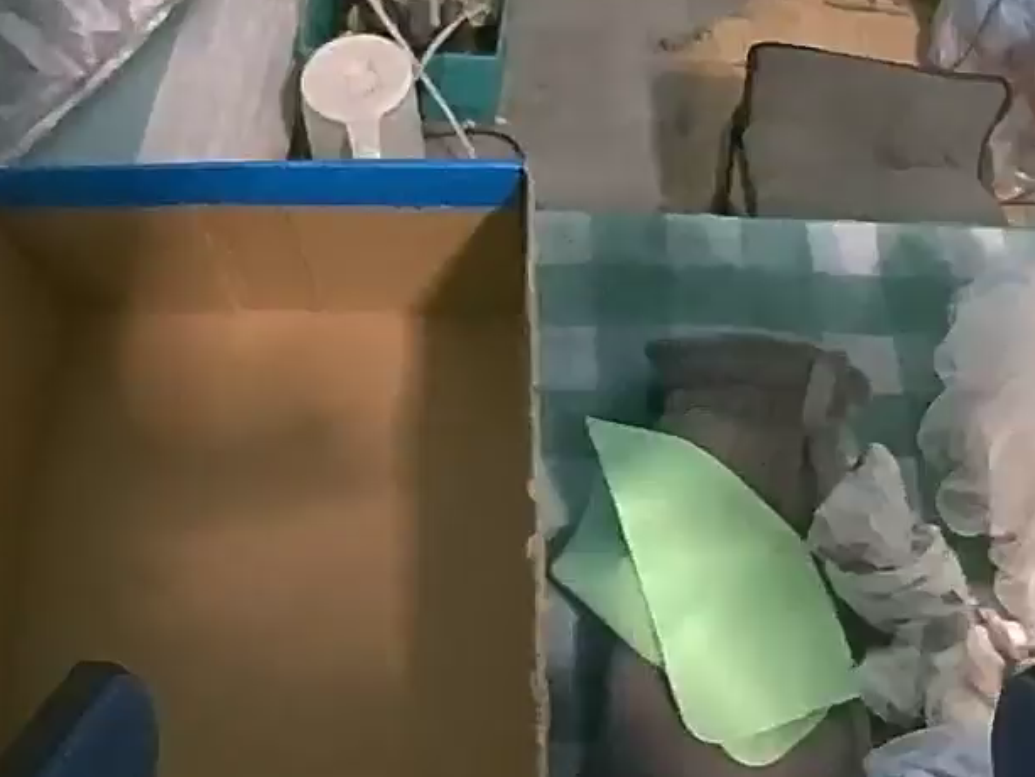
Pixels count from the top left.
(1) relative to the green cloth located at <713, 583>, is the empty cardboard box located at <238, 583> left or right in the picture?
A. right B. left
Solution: B
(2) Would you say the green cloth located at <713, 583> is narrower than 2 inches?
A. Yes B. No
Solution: B
